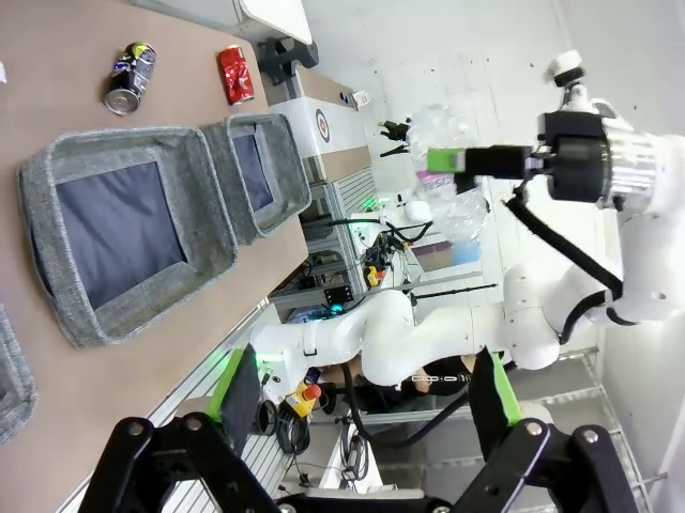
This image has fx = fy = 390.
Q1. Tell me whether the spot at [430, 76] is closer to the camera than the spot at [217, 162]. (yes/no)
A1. No

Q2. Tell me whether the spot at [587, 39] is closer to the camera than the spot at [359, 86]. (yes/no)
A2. Yes

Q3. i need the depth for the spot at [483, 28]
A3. The depth is 2.64m.

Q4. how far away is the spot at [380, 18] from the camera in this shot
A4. The camera is 2.80m from the spot at [380, 18].

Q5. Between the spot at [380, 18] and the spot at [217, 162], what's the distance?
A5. Close to 2.92m.

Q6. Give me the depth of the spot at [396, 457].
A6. It's about 2.98m away.

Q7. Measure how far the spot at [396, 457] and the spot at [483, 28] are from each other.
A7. ~3.64m

